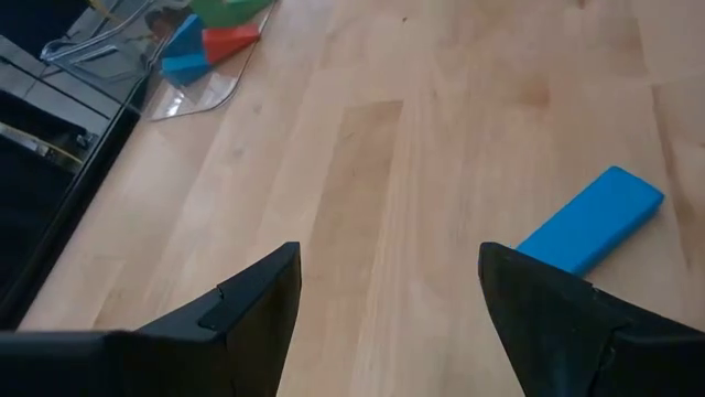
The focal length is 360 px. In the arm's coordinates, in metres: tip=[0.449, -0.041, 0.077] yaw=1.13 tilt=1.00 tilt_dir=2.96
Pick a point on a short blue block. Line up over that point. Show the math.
Short blue block: at (571, 243)
Where the gripper would land: (442, 331)
Error right in the image ~ 0.065 m
Error up in the image ~ 0.027 m
Image right, in the arm's axes = (cos(yaw), sin(yaw)) = (cos(1.13), sin(1.13)) = (0.427, 0.904)
Image up, in the arm's axes = (-sin(yaw), cos(yaw)) = (-0.904, 0.427)
Move = error right * image right + error up * image up = 0.065 * (0.427, 0.904) + 0.027 * (-0.904, 0.427) = (0.003, 0.070) m
Goal = tip + move = (0.449, -0.041) + (0.003, 0.070) = (0.452, 0.029) m
Distance to move = sqrt(0.003**2 + 0.070**2) = 0.070 m
Lined up before moving (within 0.02 m)? 0.070 >= 0.02, so no
